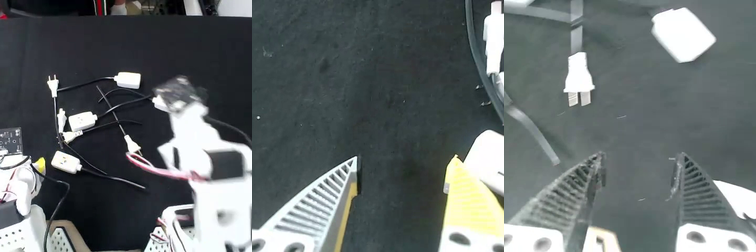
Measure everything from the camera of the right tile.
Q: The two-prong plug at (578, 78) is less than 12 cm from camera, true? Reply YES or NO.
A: NO
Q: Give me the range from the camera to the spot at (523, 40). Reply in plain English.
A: I'd estimate 23.7 cm.
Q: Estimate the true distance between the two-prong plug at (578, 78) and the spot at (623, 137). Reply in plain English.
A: The distance is about 7.6 cm.
